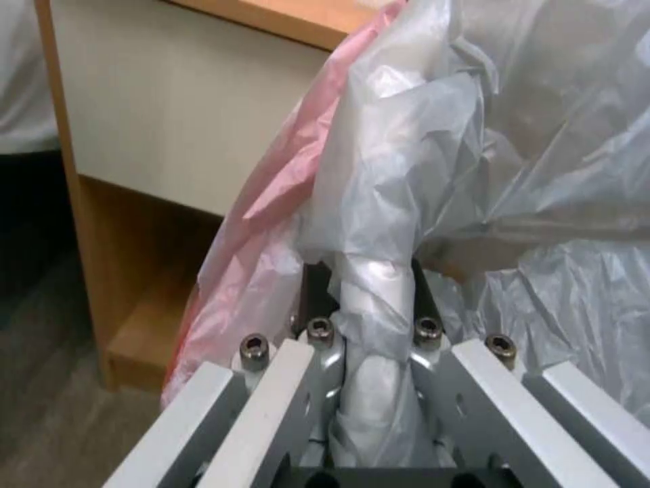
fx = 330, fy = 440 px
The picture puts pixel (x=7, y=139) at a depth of 33.2 cm.
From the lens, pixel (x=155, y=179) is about 34.3 cm away.
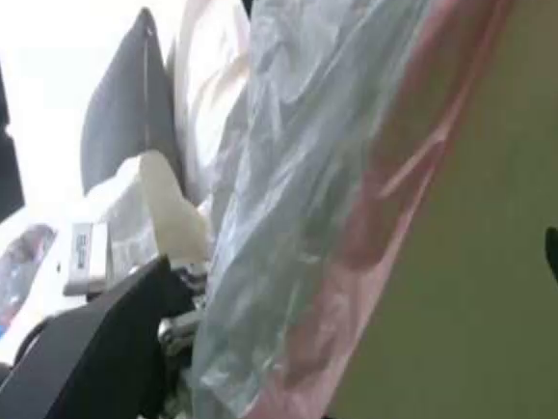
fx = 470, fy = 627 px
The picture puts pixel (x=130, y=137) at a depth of 86.6 cm.
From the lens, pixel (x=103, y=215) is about 52.4 cm away.
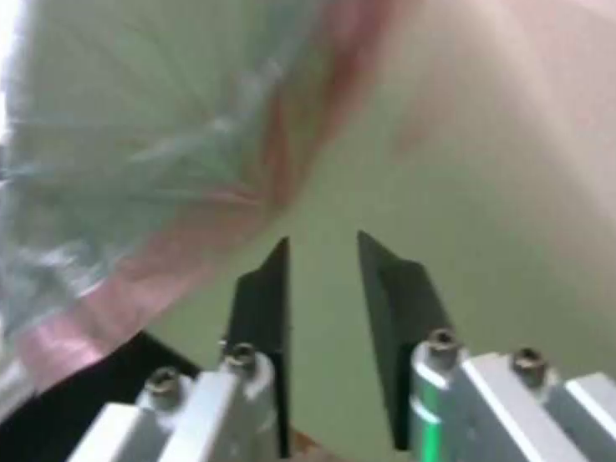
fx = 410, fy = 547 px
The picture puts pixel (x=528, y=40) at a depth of 58.0 cm.
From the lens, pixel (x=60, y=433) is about 56.3 cm away.
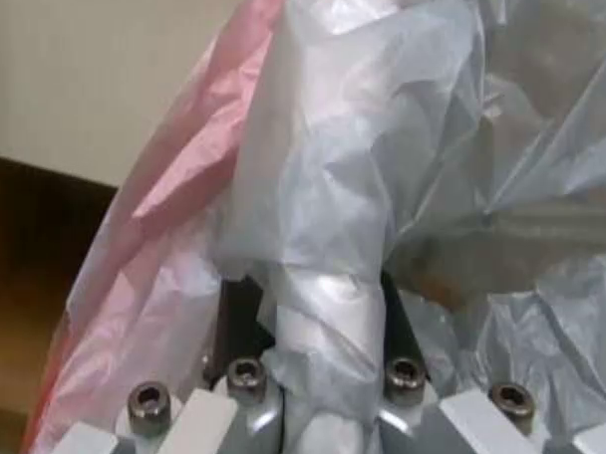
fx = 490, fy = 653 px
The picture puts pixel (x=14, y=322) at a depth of 50.0 cm.
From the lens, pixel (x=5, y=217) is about 50.5 cm away.
